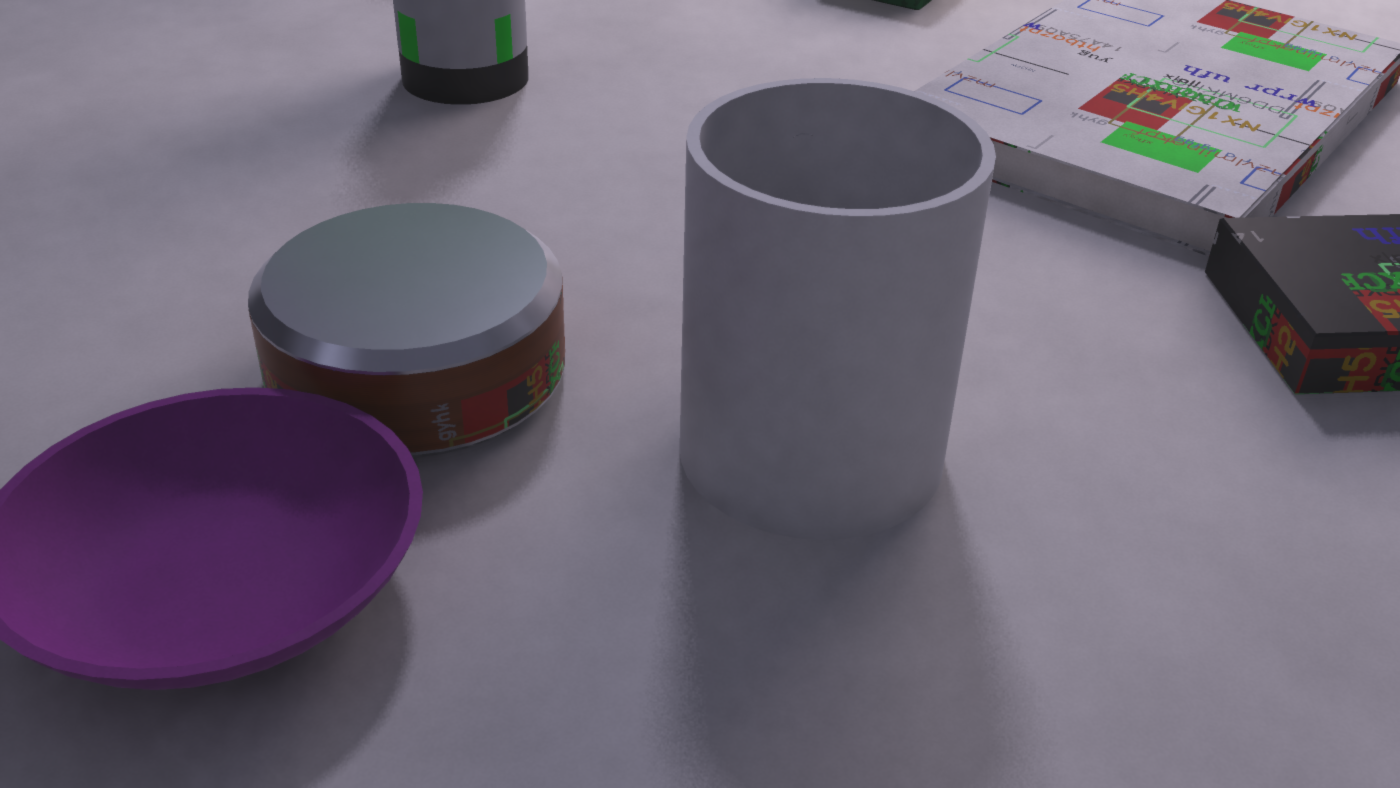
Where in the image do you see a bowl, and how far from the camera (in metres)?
(202, 536), 0.335 metres

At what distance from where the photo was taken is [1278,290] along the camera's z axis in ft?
1.339

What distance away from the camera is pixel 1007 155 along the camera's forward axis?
0.498 metres

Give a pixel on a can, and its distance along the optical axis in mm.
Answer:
[415,320], 358 mm

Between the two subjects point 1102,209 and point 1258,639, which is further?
point 1102,209

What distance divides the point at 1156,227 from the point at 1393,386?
0.101m

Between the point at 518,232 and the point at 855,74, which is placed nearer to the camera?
the point at 518,232

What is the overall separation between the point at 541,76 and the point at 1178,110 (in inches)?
9.93

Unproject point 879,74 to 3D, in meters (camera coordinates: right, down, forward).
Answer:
(0.076, -0.135, 0.581)

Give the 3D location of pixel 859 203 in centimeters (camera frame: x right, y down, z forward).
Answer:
(4.2, -5.0, 36.5)

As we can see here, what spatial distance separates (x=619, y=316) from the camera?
426 mm

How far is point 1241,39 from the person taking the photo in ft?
1.897

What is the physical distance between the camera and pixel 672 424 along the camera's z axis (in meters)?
0.383

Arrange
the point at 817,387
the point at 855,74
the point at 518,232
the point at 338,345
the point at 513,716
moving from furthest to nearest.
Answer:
1. the point at 855,74
2. the point at 518,232
3. the point at 338,345
4. the point at 817,387
5. the point at 513,716

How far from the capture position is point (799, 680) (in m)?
0.308

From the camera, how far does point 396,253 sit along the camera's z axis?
38.5 cm

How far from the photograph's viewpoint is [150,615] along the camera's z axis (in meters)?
0.314

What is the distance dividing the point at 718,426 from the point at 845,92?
9.0 cm

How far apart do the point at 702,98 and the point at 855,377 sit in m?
0.269
